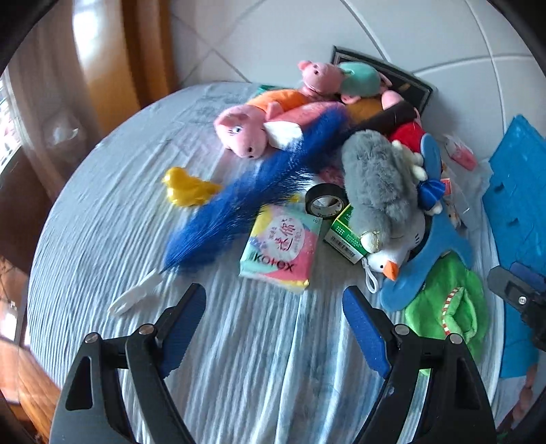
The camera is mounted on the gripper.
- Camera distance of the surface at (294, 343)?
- Approx. 20.1 centimeters.
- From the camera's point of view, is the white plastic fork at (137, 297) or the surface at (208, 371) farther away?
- The white plastic fork at (137, 297).
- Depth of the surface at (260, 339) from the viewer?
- Approx. 20.3 centimeters.
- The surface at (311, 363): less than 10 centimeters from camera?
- No.
